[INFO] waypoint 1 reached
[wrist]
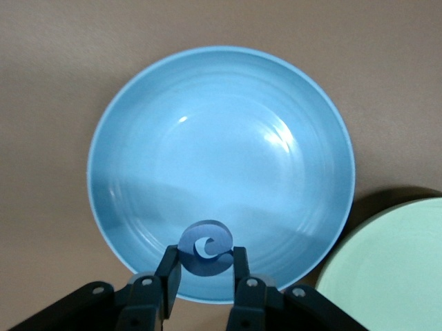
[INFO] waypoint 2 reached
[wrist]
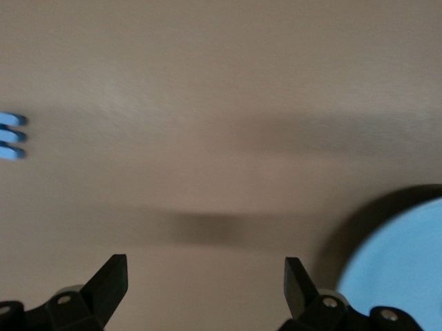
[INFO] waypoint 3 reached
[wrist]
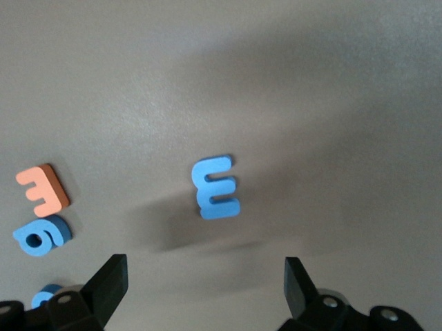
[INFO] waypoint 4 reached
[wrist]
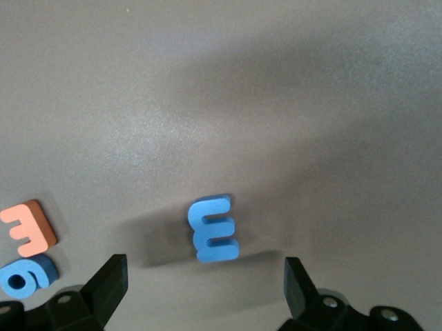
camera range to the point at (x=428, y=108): 13.3 centimeters
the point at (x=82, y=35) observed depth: 13.8 centimeters
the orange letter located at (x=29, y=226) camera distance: 15.6 centimeters
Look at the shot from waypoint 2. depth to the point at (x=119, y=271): 14.1 centimeters
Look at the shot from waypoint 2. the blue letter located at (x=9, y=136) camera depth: 21.2 centimeters
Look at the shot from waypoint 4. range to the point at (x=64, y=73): 14.3 centimeters
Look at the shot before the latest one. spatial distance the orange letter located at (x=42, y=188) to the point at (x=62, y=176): 1.3 centimeters
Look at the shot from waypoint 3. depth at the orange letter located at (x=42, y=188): 16.7 centimeters
